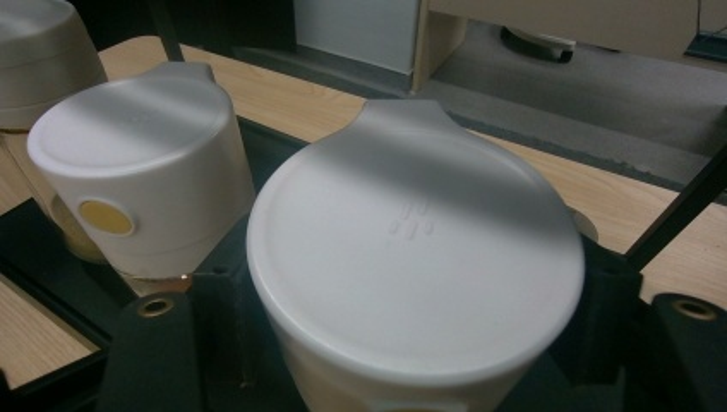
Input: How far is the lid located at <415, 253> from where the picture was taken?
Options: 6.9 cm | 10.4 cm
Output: 6.9 cm
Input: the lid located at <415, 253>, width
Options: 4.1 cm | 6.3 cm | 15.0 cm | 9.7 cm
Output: 6.3 cm
